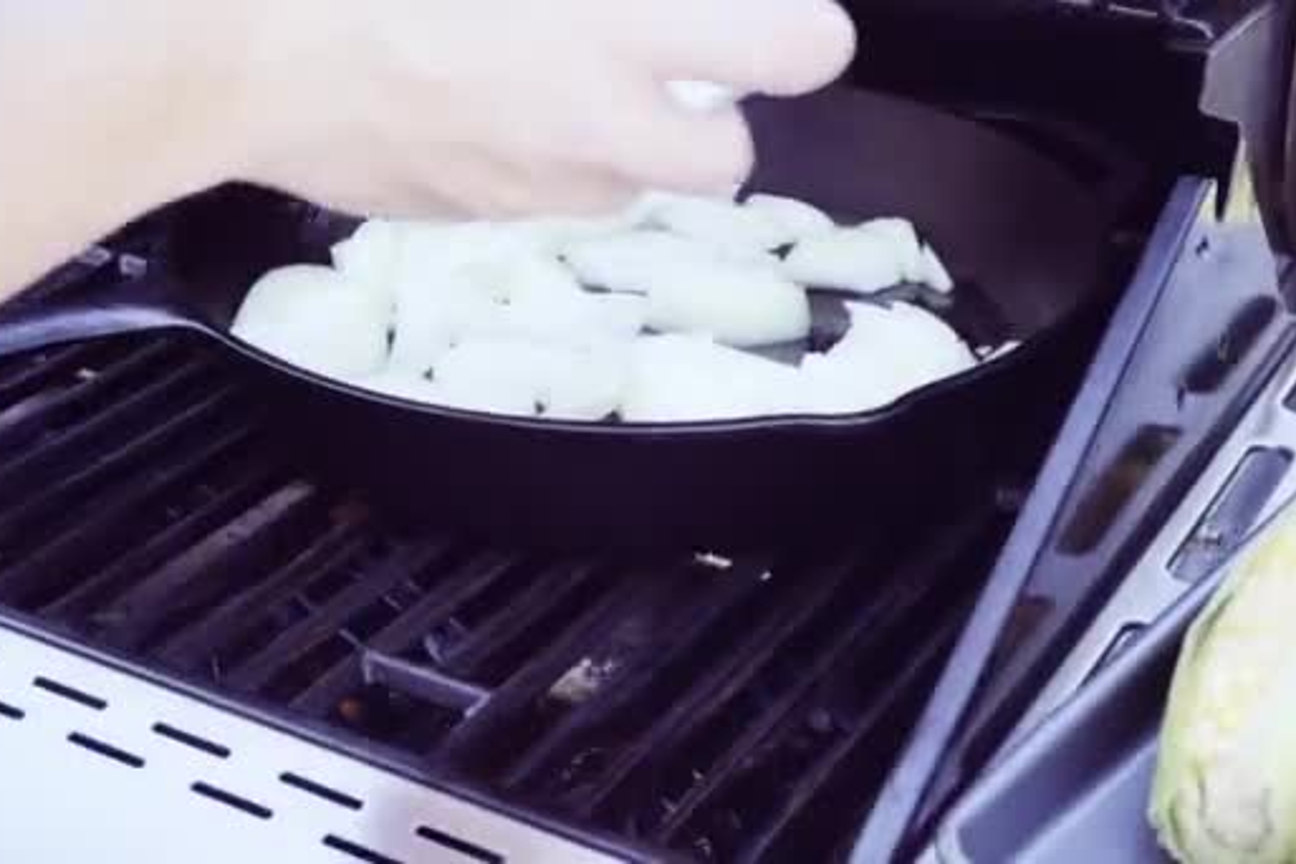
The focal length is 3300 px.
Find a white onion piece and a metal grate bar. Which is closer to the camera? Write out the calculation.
White onion piece: pixel (882, 360), depth ≈ 100.1 cm
Metal grate bar: pixel (814, 678), depth ≈ 88.9 cm
Compare the depths: 88.9 < 100.1
Closer: metal grate bar
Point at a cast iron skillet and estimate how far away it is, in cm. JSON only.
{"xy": [696, 463], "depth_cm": 89.7}
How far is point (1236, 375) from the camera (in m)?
1.011
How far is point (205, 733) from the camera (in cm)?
87.7
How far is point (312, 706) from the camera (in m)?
0.886
